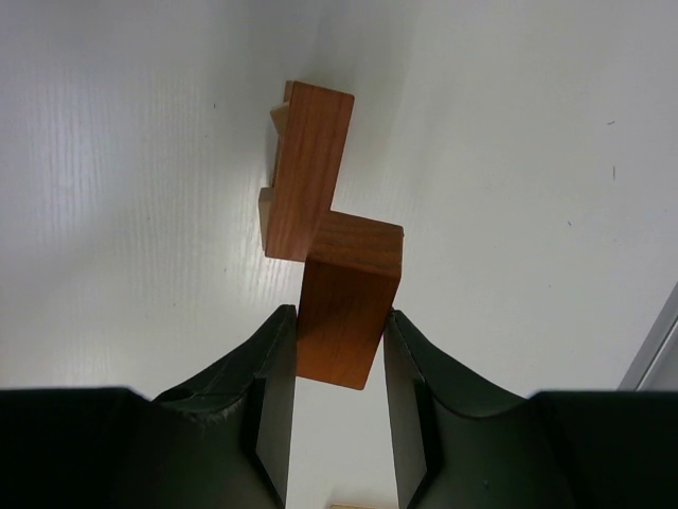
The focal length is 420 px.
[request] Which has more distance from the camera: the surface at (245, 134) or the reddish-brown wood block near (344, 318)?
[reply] the surface at (245, 134)
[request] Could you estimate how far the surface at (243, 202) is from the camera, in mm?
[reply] 296 mm
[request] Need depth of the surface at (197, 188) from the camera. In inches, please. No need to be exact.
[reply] 11 in
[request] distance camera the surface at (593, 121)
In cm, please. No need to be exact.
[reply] 31 cm
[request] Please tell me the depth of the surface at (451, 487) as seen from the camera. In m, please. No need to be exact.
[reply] 0.06 m
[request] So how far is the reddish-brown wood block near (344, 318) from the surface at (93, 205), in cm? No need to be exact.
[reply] 23 cm
